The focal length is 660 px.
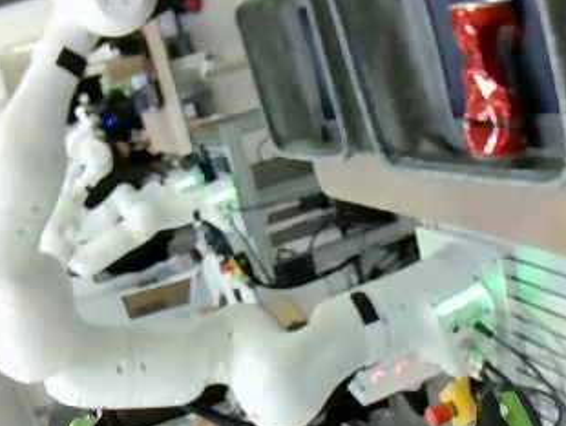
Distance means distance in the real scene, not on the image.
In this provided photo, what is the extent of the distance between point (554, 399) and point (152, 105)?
6.706ft

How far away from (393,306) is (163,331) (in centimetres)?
32.0

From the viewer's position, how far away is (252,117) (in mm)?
2422

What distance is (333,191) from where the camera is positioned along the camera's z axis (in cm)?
103.5

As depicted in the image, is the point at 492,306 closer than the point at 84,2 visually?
No

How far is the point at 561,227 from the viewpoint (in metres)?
0.522

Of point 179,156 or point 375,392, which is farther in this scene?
point 375,392

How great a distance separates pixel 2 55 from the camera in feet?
18.399

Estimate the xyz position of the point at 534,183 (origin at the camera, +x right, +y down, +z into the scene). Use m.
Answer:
(0.163, -0.020, 0.415)

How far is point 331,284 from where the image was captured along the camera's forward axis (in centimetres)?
264.3

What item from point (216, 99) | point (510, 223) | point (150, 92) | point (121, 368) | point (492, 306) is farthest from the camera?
point (216, 99)

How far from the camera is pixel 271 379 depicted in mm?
840

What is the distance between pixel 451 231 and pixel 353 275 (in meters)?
1.692

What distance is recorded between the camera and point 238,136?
2348 millimetres

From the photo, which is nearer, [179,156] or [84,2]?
[84,2]

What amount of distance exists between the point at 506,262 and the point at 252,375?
37.5 centimetres

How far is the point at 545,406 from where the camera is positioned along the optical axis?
34.31 inches

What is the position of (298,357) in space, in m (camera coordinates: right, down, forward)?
(0.020, 0.188, 0.857)

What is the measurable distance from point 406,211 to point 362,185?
0.125 meters

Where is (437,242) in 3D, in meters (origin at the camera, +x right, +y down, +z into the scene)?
(0.245, 0.045, 1.041)

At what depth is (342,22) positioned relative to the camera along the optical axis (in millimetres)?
613

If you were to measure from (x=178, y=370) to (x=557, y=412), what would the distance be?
518 millimetres

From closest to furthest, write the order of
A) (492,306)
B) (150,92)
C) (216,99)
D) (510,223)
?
(510,223)
(492,306)
(150,92)
(216,99)
